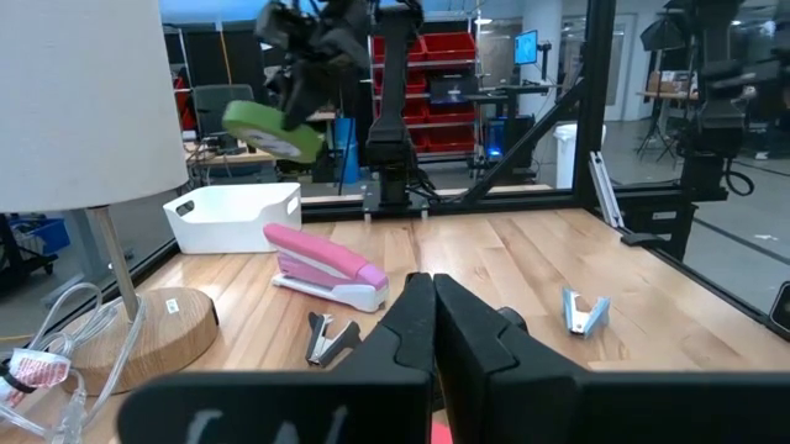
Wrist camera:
* **the pink stapler from gripper fingertips (centimeters):** 37.7
